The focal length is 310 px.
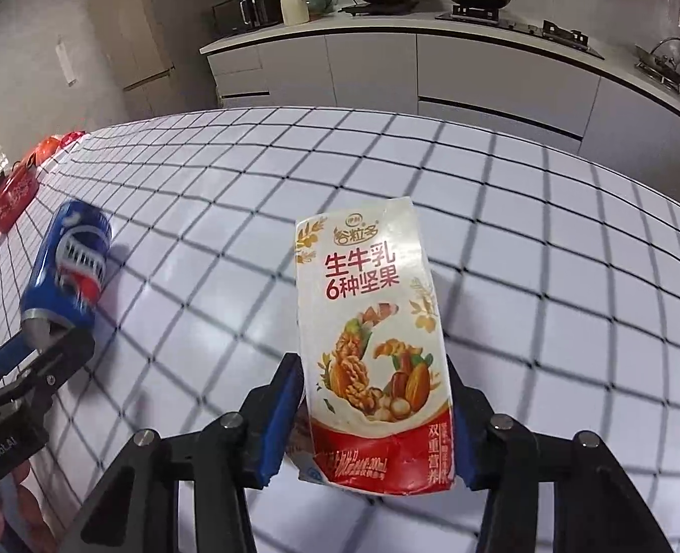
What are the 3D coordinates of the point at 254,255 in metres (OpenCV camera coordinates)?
(-0.050, -0.012, 0.176)

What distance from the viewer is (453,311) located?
0.136 meters

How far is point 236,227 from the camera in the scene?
0.194 m

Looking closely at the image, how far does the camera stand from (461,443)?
71 mm

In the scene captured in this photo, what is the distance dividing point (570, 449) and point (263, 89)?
6.116 ft

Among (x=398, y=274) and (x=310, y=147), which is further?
(x=310, y=147)

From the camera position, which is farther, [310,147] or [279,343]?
[310,147]

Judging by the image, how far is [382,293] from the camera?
10.1 cm

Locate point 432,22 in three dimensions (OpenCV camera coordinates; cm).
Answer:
(33.2, -99.0, 86.0)

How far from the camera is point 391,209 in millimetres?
114

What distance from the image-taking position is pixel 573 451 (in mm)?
55

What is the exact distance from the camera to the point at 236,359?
13.9 cm

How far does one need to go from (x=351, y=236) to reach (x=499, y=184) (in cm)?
13.1

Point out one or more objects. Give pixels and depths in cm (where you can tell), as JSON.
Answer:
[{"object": "can", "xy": [67, 267]}, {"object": "milk carton", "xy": [374, 337], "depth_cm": 9.6}, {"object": "bench", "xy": [563, 262], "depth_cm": 13.9}]

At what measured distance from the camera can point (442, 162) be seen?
0.201 metres

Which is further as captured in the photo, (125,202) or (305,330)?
(125,202)

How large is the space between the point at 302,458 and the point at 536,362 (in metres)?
0.105

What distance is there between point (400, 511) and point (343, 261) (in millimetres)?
98
